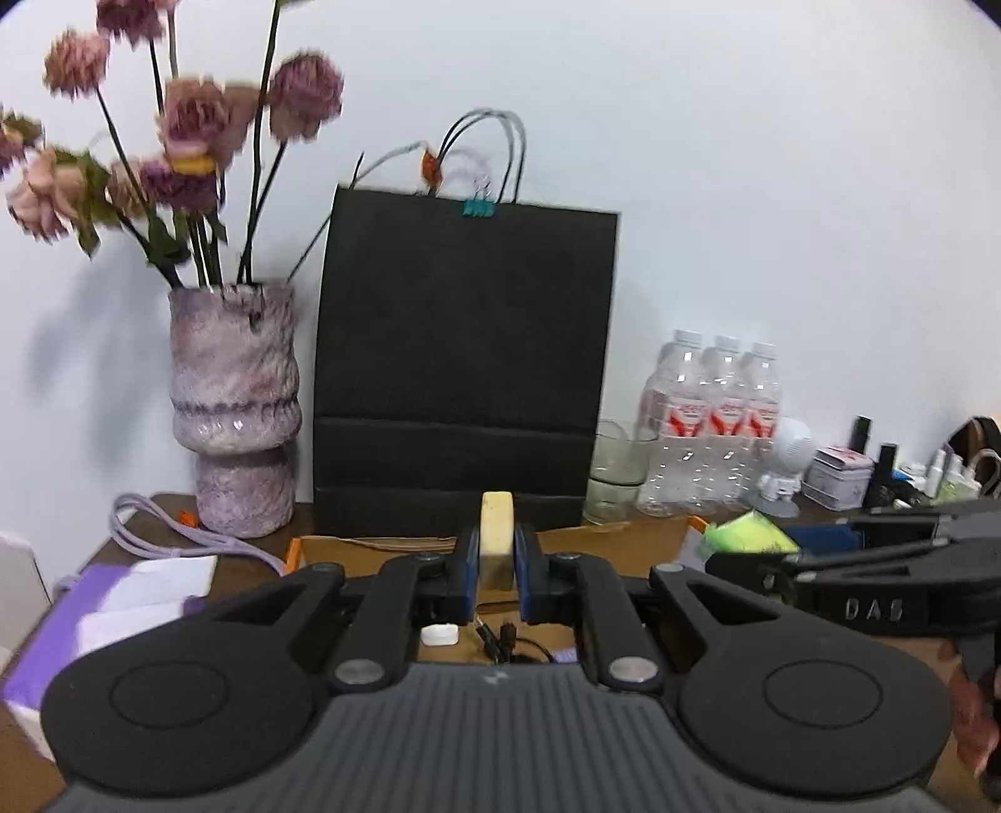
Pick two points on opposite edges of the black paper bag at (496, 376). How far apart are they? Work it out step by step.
Real size ≈ 24.8 cm
Edge pixels: (316, 359), (601, 386)
Size in pixels = √((601 − 316)² + (386 − 359)²) = 286 px
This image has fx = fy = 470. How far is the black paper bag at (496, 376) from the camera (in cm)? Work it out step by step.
Distance = focal length × real size / size in pixels = 470 × 24.8 / 286 = 40.8 cm
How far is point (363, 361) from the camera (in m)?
0.38
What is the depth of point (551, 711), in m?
0.05
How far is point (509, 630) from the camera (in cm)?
30.3
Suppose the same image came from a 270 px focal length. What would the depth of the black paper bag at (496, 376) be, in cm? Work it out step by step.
Distance = focal length × real size / size in pixels = 270 × 24.8 / 286 = 23.4 cm
